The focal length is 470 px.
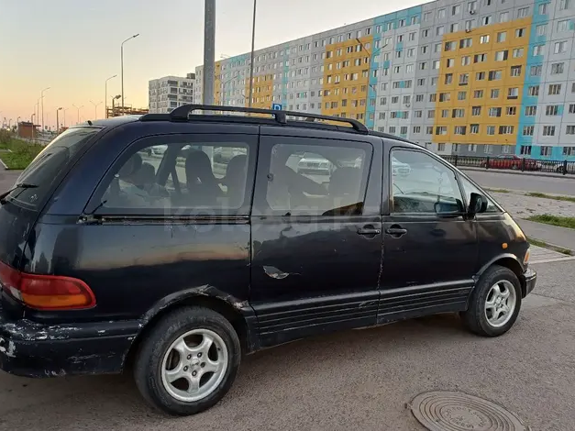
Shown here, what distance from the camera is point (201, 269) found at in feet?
9.70

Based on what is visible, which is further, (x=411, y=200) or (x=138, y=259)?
(x=411, y=200)

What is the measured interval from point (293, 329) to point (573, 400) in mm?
2114

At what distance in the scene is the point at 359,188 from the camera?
373 cm

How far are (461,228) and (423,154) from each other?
758 millimetres

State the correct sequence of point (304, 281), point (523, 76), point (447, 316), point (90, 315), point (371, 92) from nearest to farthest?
point (90, 315)
point (304, 281)
point (447, 316)
point (523, 76)
point (371, 92)

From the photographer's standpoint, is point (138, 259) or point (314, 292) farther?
point (314, 292)

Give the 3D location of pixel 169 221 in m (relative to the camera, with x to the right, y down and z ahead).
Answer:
(-0.74, 0.04, 2.89)

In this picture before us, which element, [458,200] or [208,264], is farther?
[458,200]

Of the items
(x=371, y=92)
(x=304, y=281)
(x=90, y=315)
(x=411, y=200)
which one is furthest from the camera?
(x=371, y=92)

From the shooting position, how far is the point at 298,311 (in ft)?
11.2

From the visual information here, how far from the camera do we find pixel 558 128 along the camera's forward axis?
5588 centimetres

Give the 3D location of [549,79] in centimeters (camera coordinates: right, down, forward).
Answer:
(3120, -1622, 5664)

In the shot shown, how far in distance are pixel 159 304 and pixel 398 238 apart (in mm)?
1995

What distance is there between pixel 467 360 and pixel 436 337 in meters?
0.52

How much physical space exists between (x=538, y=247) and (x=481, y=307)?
569cm

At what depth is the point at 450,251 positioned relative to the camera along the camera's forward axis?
4.19 meters

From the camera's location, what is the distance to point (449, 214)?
13.9 feet

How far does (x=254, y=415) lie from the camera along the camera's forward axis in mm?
3053

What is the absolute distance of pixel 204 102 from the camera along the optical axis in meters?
8.80

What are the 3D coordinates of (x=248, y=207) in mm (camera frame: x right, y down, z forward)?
(-264, -53, 3181)

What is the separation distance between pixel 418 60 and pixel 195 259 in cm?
7509

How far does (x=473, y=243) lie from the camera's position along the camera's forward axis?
4.36 m
